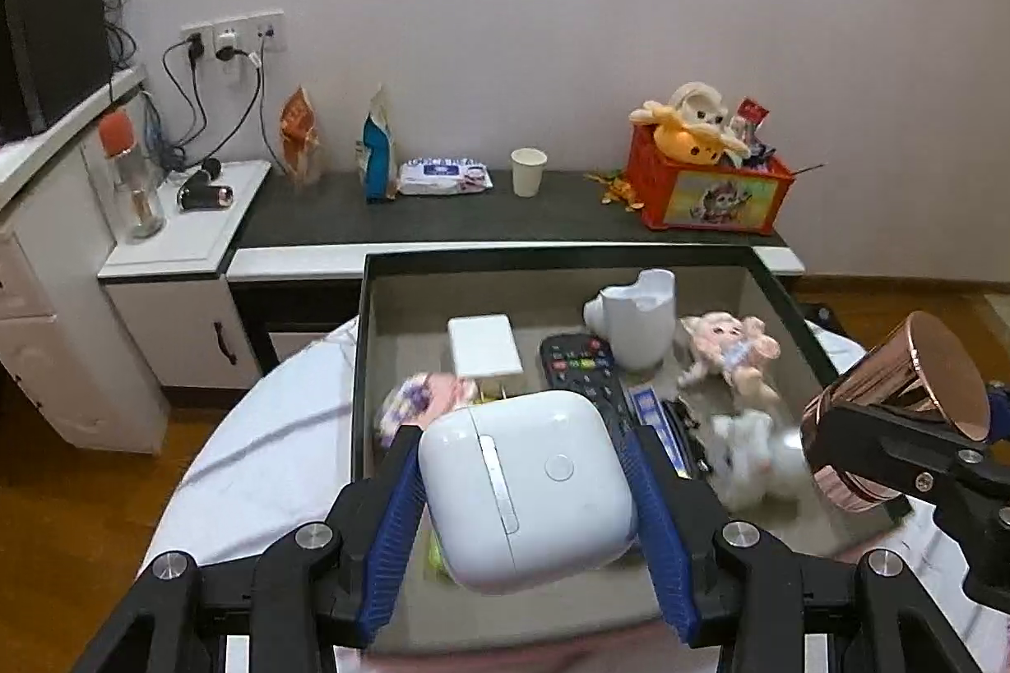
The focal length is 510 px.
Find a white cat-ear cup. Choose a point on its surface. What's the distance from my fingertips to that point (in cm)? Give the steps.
Where the fingertips would meet: at (520, 441), depth: about 13.1 cm
White cat-ear cup: at (637, 319), depth: about 30.2 cm
Forward = object depth - fingertip depth = 30.2 - 13.1 = 17.1 cm
Right of the fingertips: about 7.0 cm
Down from the fingertips: about -2.9 cm
Total distance = sqrt(forward^2 + right^2 + down^2) = sqrt(17.1^2 + 7.0^2 + (-2.9)^2) = 18.7 cm
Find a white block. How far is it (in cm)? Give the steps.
Position in the image: (485, 343)
Edges: (452, 358), (517, 351)
Size in the image = sqrt((517 - 452)^2 + (358 - 351)^2) = 65 px
Real size: about 3.9 cm
Distance = focal length * real size / size in the image = 510 * 3.9 / 65 = 30.6 cm
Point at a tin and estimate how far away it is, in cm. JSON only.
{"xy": [905, 401], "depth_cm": 10.7}
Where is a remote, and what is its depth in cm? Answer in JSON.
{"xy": [584, 372], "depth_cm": 31.0}
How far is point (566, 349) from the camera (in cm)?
32.5
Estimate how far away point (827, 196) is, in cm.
132.1
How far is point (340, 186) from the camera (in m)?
1.036
